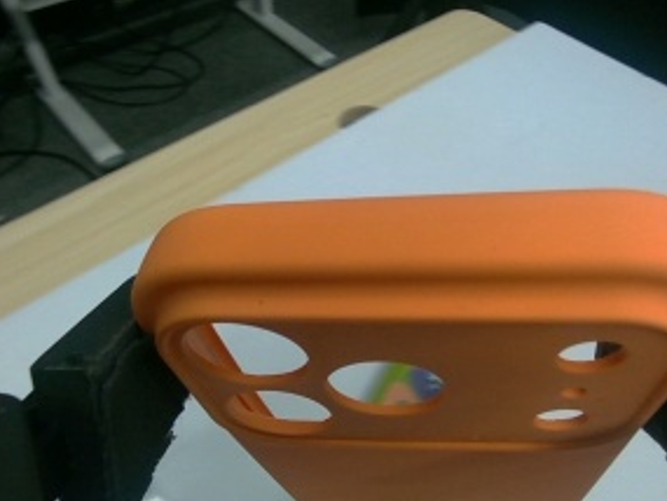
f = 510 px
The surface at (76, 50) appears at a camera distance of 1.68 m.
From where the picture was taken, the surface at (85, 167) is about 1.37 m away.
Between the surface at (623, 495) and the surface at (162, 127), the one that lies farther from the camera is the surface at (162, 127).
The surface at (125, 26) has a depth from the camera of 1.78 m.
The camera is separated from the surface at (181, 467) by 0.27 m.
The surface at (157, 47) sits 1.71 m from the camera.
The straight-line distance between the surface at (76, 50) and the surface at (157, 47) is 0.26 m.
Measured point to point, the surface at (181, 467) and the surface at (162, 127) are 1.35 m apart.
